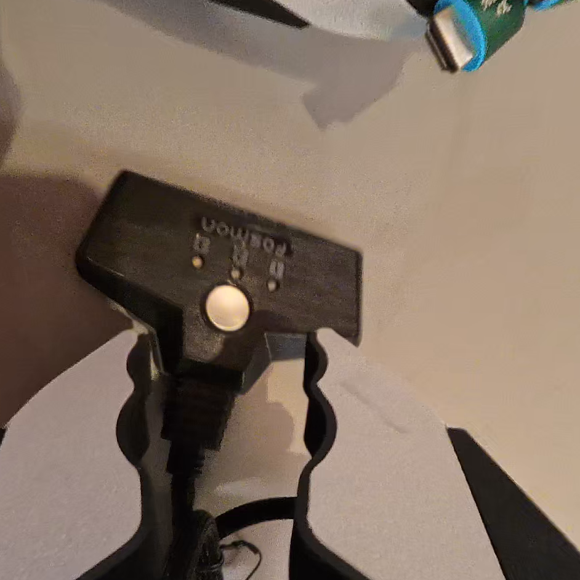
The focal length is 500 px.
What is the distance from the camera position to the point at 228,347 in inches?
6.11

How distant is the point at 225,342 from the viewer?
6.12 inches

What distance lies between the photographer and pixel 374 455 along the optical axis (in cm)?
8.5

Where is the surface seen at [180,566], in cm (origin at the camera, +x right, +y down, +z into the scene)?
(-3.2, 8.0, 12.9)

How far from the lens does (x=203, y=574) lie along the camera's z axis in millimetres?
139

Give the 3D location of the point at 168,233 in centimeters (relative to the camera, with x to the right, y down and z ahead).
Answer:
(-4.1, -1.7, 16.1)

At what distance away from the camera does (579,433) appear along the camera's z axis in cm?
23.0

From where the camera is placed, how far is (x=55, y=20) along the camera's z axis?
17.8 centimetres

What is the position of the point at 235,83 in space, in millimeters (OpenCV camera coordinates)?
(-23, -74, 197)

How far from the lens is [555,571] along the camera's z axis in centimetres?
6.7

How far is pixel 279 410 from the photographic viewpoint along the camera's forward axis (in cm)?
18.5

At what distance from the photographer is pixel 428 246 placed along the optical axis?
217mm
